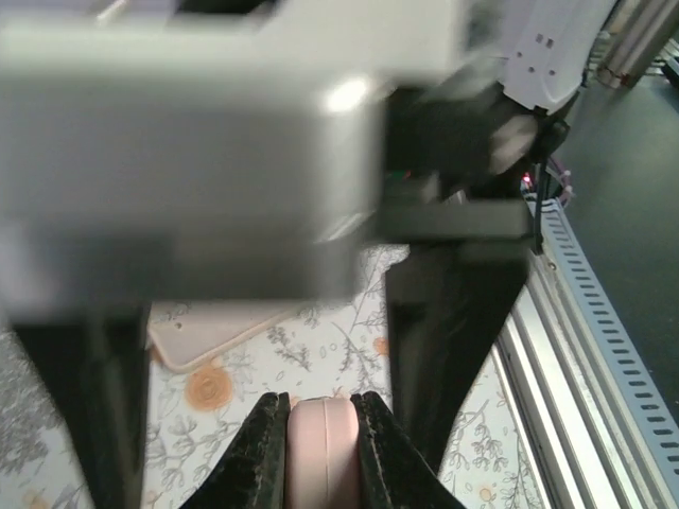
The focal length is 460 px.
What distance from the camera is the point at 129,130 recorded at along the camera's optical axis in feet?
0.137

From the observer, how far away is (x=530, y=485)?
1.252ft

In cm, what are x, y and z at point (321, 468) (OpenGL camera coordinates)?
(-0.3, -3.1, -6.6)

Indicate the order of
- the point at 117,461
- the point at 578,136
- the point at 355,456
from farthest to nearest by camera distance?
the point at 578,136
the point at 117,461
the point at 355,456

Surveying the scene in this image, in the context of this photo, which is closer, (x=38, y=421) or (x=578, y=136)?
(x=38, y=421)

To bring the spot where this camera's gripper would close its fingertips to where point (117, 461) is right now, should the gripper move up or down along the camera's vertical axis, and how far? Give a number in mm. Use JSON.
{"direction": "down", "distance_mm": 18}

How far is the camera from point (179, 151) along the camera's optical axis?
0.043 metres

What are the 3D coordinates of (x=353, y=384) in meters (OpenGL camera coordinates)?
(0.012, -0.114, -0.406)

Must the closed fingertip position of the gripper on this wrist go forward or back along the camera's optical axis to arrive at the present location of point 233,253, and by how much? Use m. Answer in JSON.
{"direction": "back", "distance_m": 0.048}

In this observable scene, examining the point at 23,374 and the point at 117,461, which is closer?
the point at 117,461

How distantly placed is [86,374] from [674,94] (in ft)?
3.257

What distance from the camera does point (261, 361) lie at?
0.404m

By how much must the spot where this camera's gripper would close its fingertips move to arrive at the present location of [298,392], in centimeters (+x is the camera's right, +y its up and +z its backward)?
(-3.1, -8.4, -29.8)

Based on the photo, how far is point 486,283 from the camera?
0.371 ft

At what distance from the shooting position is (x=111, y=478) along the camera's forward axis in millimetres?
112

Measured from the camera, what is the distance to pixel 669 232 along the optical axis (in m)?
0.592

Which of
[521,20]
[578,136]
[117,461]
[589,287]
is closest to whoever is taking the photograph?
[117,461]

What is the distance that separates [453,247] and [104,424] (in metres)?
0.095

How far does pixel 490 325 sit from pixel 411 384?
1.21 inches

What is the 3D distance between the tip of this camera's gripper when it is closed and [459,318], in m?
0.043

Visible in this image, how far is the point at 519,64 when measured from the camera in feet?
1.411

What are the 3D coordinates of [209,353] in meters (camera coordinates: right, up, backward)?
(-0.114, -0.087, -0.395)

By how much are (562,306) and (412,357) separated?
417mm

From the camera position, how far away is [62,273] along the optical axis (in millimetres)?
47

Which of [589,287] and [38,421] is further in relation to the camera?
[589,287]

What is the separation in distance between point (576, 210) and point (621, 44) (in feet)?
1.257

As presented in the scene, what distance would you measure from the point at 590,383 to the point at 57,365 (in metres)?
0.465
